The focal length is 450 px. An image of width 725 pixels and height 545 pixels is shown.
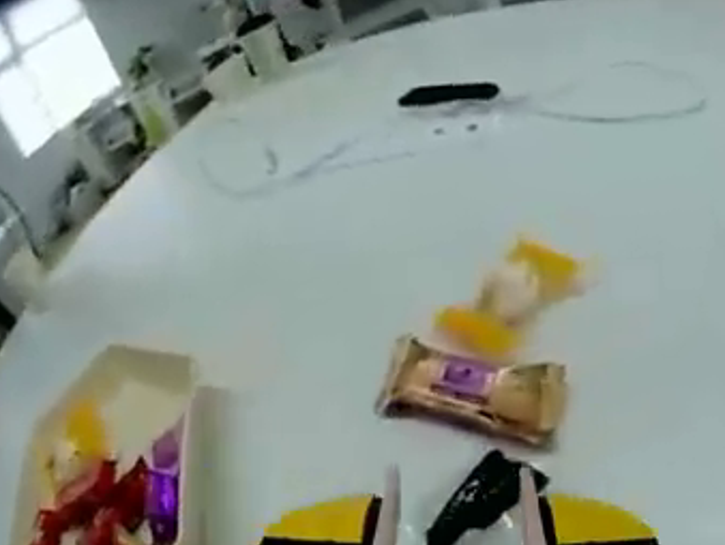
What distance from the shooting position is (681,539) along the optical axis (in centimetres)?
11.9

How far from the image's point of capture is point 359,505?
9.2 cm

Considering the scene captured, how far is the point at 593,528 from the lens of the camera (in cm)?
7.1

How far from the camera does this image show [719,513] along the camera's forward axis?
117 millimetres

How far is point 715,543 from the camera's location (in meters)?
0.110

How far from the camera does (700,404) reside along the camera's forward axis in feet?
0.504

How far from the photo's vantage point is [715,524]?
115 mm
